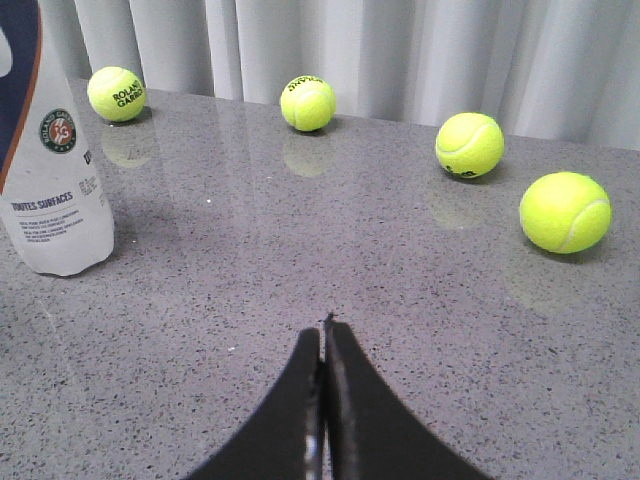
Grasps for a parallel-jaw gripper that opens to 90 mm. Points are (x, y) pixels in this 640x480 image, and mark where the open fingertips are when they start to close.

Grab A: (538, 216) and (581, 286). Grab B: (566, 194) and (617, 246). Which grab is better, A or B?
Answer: B

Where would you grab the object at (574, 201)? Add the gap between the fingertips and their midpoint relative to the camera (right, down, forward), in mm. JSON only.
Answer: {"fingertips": [[512, 213], [619, 219]], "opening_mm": 84, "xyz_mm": [203, -10, 406]}

